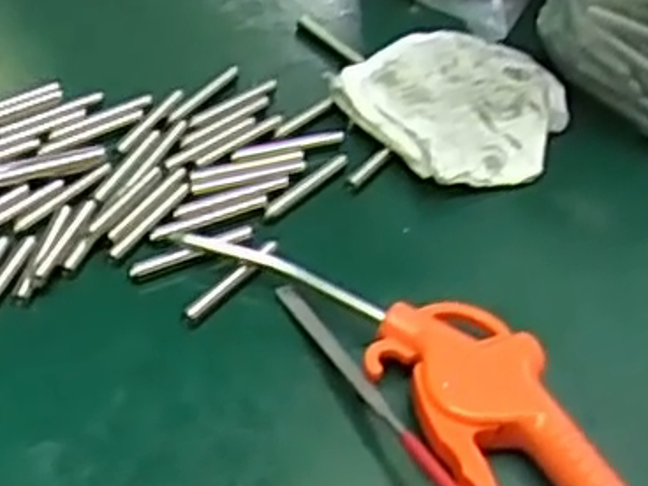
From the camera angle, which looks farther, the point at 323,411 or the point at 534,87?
the point at 534,87

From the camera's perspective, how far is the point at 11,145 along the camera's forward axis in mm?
503

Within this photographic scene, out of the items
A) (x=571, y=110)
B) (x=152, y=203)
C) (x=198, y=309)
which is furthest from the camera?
(x=571, y=110)

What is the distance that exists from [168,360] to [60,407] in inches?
1.87

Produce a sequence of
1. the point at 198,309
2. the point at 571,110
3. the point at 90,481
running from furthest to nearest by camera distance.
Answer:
the point at 571,110 > the point at 198,309 > the point at 90,481

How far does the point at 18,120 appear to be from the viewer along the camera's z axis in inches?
20.27

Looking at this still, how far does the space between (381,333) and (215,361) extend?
0.222 ft

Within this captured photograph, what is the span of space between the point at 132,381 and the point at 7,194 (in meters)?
0.121

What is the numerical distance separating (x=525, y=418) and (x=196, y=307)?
5.49 inches

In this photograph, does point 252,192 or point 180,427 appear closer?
point 180,427

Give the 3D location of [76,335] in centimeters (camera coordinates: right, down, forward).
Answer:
(-10.0, 3.8, 42.6)

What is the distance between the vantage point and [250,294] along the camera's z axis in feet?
1.484

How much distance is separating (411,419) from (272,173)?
0.497 feet

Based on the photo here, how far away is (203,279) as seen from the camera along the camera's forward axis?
1.510 feet

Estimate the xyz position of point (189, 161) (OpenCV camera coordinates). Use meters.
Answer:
(-0.065, -0.039, 0.509)

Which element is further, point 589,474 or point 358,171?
point 358,171

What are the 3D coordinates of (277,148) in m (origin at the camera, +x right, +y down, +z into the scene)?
(-0.023, -0.047, 0.529)

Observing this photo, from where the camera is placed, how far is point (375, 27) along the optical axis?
2.243 ft

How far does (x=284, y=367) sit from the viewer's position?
427mm

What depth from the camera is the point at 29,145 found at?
50.5 cm

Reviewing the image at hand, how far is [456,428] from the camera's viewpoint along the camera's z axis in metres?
0.391

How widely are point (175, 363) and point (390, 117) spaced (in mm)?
187

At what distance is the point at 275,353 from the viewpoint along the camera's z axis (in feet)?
1.417
